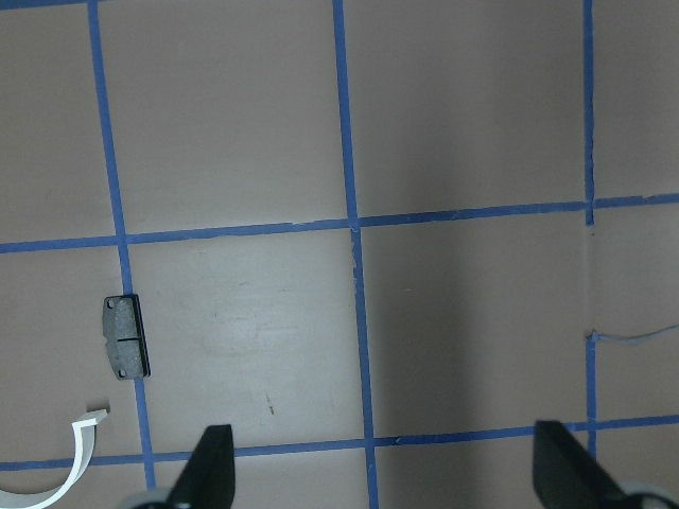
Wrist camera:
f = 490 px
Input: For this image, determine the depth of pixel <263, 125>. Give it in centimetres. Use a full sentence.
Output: From the viewpoint of this photo, pixel <263, 125> is 49.1 cm away.
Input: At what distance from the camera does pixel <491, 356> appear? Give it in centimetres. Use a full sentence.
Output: Pixel <491, 356> appears at a camera distance of 52.1 cm.
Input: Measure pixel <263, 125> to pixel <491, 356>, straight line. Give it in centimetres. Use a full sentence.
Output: Pixel <263, 125> and pixel <491, 356> sit about 33.6 cm from each other.
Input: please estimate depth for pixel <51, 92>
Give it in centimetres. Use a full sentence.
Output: The camera sees pixel <51, 92> at a depth of 48.5 cm.
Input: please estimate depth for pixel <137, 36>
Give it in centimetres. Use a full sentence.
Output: The estimated depth of pixel <137, 36> from the camera is 48.0 cm.
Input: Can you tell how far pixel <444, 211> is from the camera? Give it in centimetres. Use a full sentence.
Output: From where the picture was taken, pixel <444, 211> is about 50.2 cm away.
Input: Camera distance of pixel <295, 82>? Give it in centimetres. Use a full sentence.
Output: Pixel <295, 82> lies at roughly 48.6 cm from the camera.
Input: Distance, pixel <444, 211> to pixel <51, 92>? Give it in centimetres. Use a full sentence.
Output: Between pixel <444, 211> and pixel <51, 92>, the distance is 40.9 cm.
